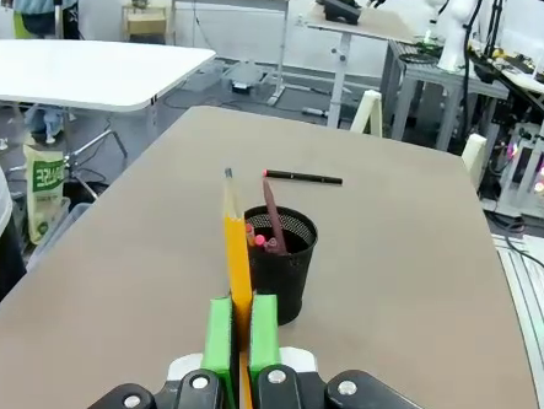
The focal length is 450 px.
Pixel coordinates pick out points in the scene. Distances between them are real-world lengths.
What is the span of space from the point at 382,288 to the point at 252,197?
0.245 meters

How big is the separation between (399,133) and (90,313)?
2.315m

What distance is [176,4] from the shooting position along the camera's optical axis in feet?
12.757

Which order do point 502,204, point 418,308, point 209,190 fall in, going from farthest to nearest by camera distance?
point 502,204 → point 209,190 → point 418,308

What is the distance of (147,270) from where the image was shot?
50.9 centimetres

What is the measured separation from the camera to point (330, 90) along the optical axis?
13.250 feet

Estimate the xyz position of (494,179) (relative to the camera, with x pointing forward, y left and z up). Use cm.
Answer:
(261.5, -142.9, 15.9)

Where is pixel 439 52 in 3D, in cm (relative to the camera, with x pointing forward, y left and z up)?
(262.4, -108.6, 97.8)

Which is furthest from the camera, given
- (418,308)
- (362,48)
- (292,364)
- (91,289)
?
(362,48)

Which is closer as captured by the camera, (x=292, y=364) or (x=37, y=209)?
(x=292, y=364)

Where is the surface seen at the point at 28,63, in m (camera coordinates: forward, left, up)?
(1.205, 0.759, 0.450)

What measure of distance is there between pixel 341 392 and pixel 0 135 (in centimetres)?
349.9

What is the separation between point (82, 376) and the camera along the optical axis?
1.221 feet

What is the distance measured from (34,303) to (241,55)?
4.111m

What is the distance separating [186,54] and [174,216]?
3.025ft

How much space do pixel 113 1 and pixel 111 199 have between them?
4.457 meters

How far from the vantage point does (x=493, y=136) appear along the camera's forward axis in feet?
7.839

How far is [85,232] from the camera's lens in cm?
55.0

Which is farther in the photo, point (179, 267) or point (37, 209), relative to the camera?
point (37, 209)

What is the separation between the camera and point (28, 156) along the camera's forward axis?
168.5 centimetres

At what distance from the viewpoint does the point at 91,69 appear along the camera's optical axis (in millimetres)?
1167

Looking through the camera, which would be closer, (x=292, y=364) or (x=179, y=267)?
(x=292, y=364)

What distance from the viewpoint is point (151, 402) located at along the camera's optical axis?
0.097m
